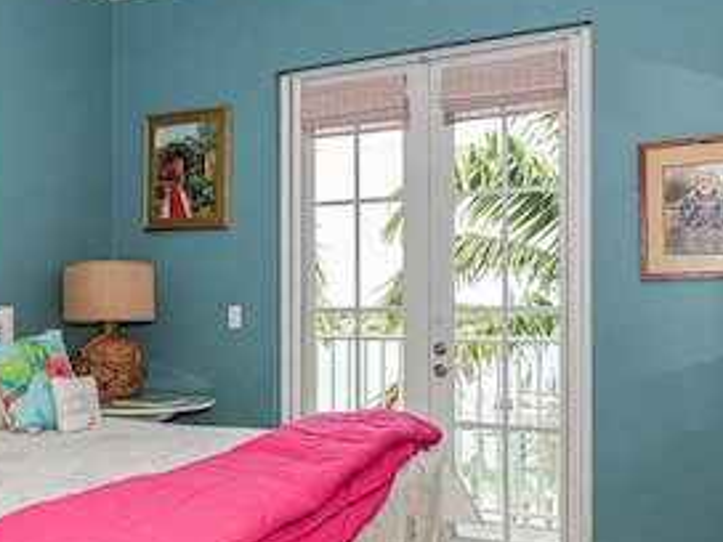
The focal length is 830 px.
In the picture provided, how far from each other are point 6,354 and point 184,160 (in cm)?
168

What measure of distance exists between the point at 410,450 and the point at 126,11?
124 inches

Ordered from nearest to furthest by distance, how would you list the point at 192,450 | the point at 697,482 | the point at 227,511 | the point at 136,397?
the point at 227,511 < the point at 192,450 < the point at 697,482 < the point at 136,397

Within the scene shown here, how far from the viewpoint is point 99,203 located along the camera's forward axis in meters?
4.35

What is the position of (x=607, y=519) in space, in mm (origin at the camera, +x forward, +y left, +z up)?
(3501, -981, -1021)

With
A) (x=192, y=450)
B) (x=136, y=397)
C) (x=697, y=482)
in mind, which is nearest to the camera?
(x=192, y=450)

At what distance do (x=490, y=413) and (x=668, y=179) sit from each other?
4.00ft

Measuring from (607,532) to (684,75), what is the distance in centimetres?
185

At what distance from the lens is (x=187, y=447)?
243 centimetres

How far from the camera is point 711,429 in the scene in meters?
3.37

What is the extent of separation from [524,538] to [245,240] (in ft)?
6.28

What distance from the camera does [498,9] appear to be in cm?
377

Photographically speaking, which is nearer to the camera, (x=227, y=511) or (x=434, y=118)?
(x=227, y=511)

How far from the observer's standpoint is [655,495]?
11.3 feet

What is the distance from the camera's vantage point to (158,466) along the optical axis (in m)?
2.13

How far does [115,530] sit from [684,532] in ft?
8.77

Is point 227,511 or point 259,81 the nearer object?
point 227,511

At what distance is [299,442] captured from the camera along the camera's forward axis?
219 cm

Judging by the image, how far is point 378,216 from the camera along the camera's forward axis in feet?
13.3

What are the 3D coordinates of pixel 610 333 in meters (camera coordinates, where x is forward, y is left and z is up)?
(3.54, -0.99, -0.26)

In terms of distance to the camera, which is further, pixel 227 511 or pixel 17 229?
pixel 17 229

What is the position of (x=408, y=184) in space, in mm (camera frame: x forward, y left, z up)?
(3988, -198, 400)

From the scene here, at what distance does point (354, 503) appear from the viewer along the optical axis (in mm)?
2031
